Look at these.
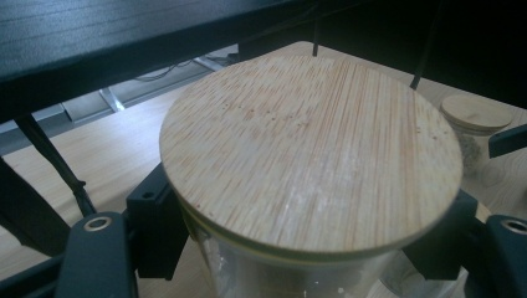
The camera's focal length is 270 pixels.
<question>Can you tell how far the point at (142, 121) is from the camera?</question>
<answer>0.452 metres</answer>
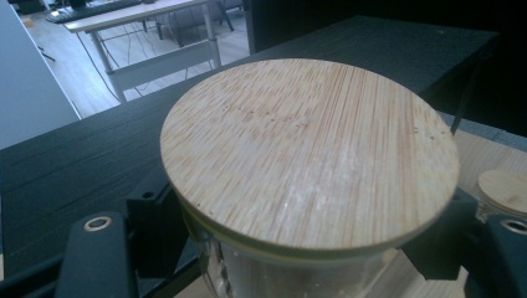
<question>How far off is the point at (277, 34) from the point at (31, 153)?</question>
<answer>1.331 metres</answer>
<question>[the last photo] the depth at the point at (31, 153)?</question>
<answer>0.214 metres</answer>
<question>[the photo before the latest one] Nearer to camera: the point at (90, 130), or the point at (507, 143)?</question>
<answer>the point at (507, 143)</answer>
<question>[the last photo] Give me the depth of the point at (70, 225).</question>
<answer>0.153 metres</answer>
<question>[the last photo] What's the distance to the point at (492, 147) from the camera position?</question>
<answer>0.485 metres</answer>
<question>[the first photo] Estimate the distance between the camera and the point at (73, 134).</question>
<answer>0.428 metres</answer>
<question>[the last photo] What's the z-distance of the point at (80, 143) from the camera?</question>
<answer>0.220 metres</answer>
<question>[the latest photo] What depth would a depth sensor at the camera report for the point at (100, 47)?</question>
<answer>1.492 metres</answer>
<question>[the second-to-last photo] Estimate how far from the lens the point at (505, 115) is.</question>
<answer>0.295 metres</answer>
